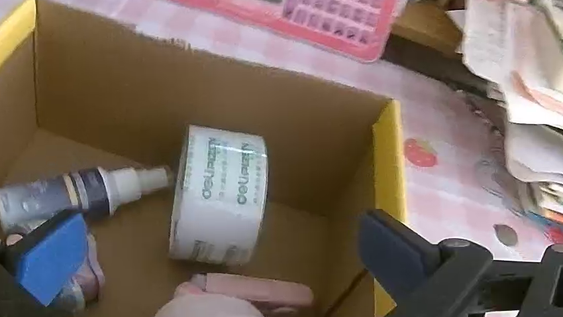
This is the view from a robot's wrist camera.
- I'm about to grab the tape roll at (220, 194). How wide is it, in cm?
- 4.9 centimetres
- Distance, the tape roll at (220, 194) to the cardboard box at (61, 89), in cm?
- 14.5 centimetres
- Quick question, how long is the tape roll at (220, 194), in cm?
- 7.6 centimetres
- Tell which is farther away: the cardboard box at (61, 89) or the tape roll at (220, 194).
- The cardboard box
